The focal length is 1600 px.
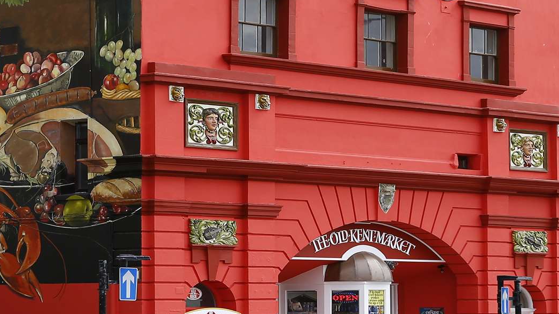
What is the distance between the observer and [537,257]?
36.1 metres

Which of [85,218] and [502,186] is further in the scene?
[502,186]

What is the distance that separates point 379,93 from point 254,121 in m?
3.60

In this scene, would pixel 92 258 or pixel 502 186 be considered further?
pixel 502 186

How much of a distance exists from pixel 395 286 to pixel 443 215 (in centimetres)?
236

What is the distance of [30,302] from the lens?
30.4 metres

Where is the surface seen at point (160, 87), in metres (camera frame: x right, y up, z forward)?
(-2.16, 1.27, 29.11)

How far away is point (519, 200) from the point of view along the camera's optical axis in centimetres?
3578

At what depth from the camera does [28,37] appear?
30725 mm

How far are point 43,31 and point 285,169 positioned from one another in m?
5.33

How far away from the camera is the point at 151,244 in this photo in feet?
95.0

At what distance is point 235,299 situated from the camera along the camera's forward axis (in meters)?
30.2

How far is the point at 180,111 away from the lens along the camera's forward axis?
2942cm

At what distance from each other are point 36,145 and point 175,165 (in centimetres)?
313

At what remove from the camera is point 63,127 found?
30.1 meters

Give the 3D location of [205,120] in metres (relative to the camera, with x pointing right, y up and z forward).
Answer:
(-1.38, 0.69, 29.93)

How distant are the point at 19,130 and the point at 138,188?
130 inches

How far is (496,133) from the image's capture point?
35115 millimetres

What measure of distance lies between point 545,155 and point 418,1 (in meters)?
5.25

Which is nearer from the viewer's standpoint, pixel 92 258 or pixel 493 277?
pixel 92 258

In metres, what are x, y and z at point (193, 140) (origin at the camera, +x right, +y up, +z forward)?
(-1.61, 0.31, 29.65)
